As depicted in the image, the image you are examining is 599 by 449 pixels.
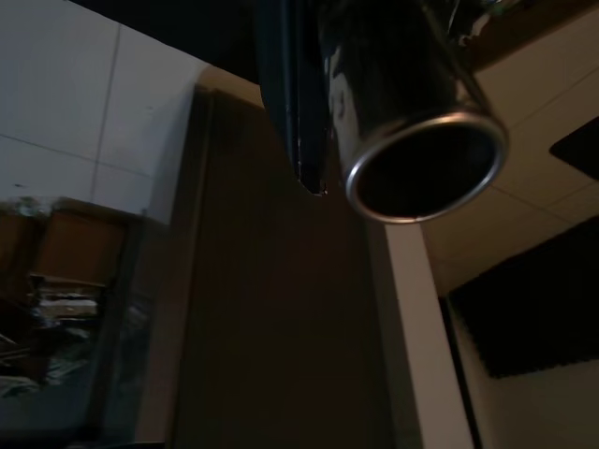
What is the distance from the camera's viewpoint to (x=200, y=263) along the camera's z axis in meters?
0.69

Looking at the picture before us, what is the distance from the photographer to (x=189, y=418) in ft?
1.84

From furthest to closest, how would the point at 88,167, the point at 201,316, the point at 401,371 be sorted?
the point at 88,167 → the point at 401,371 → the point at 201,316

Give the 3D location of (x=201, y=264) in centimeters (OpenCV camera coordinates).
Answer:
(-18.1, 6.3, 69.4)

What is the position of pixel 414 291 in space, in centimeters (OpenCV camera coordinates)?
(28.2, 14.7, 88.5)

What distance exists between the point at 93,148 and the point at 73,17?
14.83 inches

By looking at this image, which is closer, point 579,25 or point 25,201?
point 579,25

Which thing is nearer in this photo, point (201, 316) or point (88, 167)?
point (201, 316)

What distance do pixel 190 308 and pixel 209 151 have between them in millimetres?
365

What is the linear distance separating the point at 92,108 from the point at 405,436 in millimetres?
1088

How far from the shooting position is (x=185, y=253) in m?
0.69

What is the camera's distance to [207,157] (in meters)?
0.81

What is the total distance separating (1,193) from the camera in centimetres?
119.7

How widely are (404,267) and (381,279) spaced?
0.07 metres

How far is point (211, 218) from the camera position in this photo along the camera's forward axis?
75.4cm

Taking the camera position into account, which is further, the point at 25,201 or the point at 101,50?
the point at 25,201

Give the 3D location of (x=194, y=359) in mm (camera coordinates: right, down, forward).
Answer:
(-170, 213, 604)

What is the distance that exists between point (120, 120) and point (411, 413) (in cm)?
101.7

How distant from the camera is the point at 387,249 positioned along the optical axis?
906 mm

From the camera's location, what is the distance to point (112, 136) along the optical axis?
103.1 cm

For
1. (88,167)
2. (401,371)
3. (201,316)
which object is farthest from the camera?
(88,167)

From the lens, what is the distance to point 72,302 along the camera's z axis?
3.963 feet

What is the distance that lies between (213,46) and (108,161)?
20.45 inches
